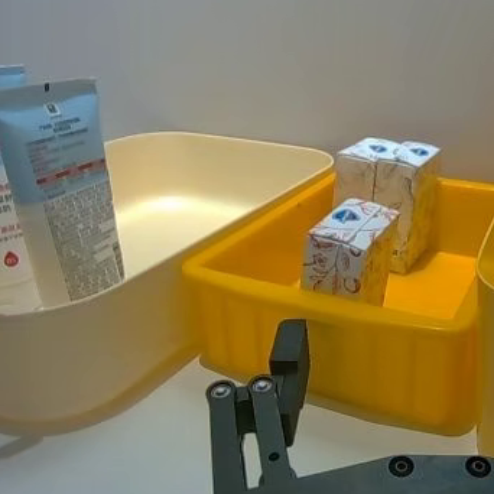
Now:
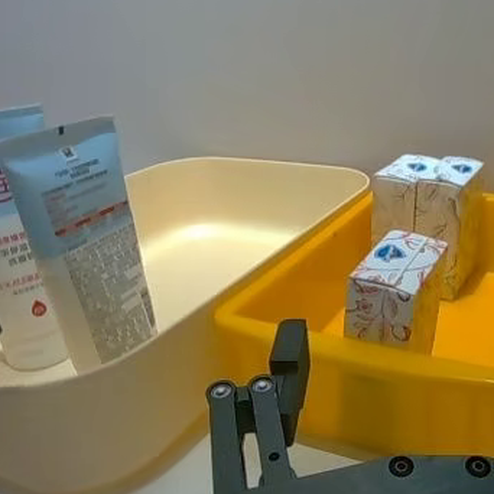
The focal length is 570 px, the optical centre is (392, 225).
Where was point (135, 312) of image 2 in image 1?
[106, 263]
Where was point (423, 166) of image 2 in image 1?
[384, 148]
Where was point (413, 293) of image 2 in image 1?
[364, 250]
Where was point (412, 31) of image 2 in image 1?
[380, 22]
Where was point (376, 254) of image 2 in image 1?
[333, 216]
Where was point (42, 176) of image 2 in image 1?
[27, 128]
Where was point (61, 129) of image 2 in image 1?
[46, 86]
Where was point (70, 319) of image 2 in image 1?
[45, 264]
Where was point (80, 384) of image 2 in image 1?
[50, 318]
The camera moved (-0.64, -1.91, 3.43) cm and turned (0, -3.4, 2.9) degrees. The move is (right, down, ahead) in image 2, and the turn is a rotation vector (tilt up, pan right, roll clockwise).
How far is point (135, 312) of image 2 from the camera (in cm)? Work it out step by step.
In image 1: (106, 263)
Lens distortion: small
Corrected for the turn = (106, 263) rotated by (0, 3.4, -2.9) degrees = (149, 275)
Parallax in y = 275 - 312 = -37 px
Pixels from centre = 275 - 225 = 50 px
Depth = (focal length × move down - pixels from centre × move ahead) / parallax = (570 × (-1.91) - 50 × 3.43) / (-37) = (-1088.7 - 171.5) / (-37) = -1260.2 / (-37) = 34.1 cm
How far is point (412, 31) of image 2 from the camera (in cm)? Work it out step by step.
In image 1: (380, 22)
Lens distortion: small
Corrected for the turn = (380, 22) rotated by (0, 3.4, -2.9) degrees = (404, 22)
Parallax in y = 22 - 31 = -9 px, too small to triangulate
Depth ≈ 47.1 cm
